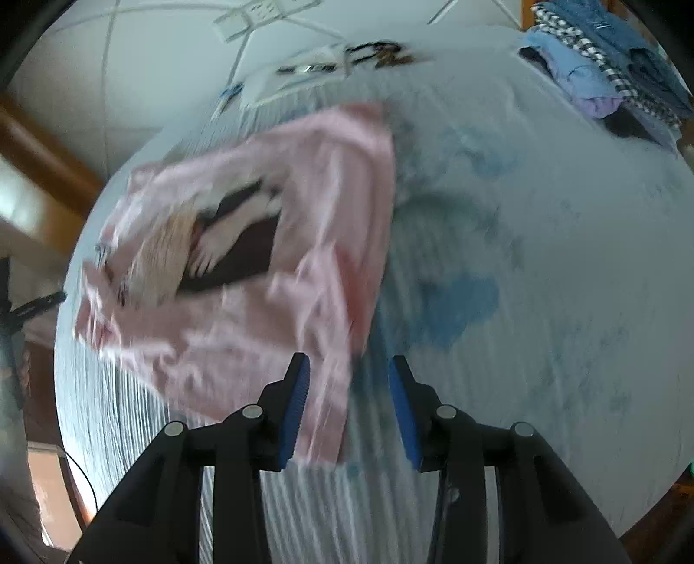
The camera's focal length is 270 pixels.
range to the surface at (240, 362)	18.3 centimetres
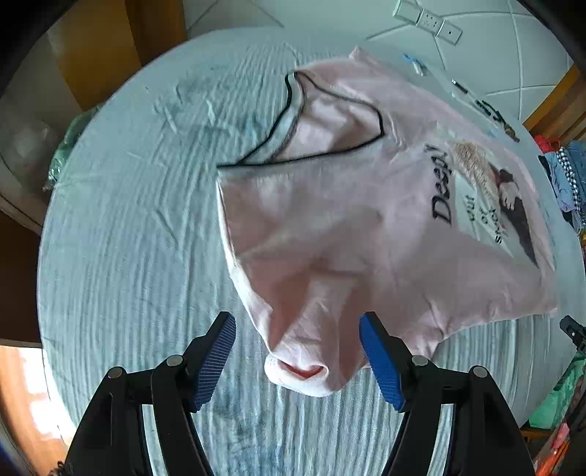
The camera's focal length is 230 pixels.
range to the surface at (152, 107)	21.5 centimetres
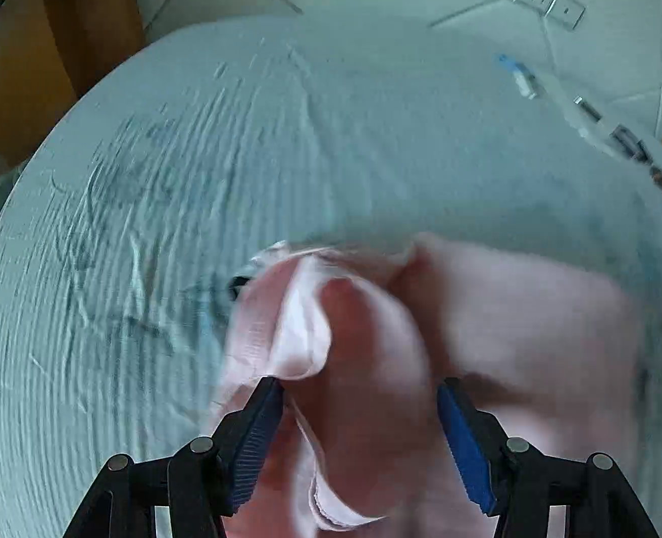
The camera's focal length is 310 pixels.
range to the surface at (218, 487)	6.0 centimetres
